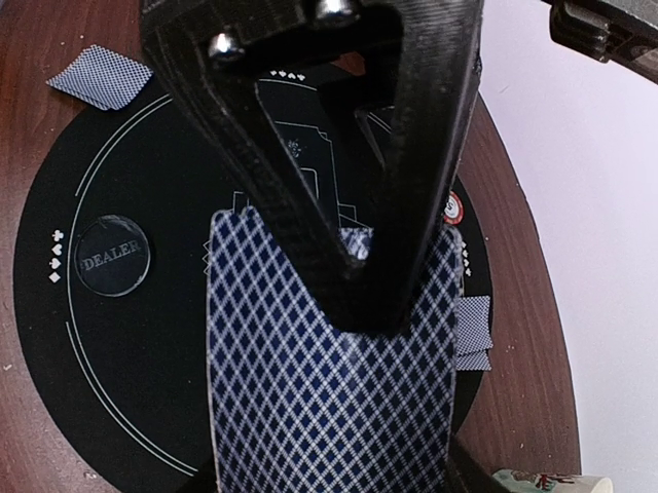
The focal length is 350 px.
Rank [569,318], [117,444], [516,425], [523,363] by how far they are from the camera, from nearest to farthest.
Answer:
1. [117,444]
2. [516,425]
3. [523,363]
4. [569,318]

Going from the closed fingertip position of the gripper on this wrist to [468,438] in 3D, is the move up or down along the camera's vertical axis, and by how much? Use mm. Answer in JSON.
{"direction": "down", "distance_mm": 158}

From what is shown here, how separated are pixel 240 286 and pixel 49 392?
240mm

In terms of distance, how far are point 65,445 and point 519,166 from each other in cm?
65.0

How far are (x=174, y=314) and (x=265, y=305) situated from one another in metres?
0.205

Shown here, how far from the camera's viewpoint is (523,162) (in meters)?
0.488

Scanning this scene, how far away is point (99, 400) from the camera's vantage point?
19.5cm

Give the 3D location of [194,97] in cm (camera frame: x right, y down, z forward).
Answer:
(-2.7, -2.9, 6.1)

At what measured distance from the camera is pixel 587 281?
419mm

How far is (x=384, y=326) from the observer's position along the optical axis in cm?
7.0

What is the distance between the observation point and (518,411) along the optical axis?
367 millimetres

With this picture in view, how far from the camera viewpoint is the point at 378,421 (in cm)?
6.6

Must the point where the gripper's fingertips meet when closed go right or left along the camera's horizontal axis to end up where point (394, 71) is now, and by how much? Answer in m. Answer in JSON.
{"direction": "right", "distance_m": 0.021}

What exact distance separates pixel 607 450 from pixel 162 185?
27.82 inches

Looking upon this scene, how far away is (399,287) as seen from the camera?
0.224 ft

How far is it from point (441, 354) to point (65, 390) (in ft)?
0.852

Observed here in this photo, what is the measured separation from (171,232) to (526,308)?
1.425 feet

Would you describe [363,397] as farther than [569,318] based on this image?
No

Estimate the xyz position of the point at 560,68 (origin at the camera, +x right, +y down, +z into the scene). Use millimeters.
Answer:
(341, -264, 400)

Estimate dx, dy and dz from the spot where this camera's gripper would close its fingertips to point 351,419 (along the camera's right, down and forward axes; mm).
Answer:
(2, -18, -26)

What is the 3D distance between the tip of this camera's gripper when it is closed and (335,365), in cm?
3.9

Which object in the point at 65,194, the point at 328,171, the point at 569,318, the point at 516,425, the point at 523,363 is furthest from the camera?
the point at 569,318

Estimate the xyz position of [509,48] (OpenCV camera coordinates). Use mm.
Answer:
(291, -323, 465)

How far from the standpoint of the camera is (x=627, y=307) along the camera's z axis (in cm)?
36.5

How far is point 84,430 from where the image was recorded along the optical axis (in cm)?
18.2

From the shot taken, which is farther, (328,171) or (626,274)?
(626,274)

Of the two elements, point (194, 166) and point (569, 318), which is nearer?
point (194, 166)
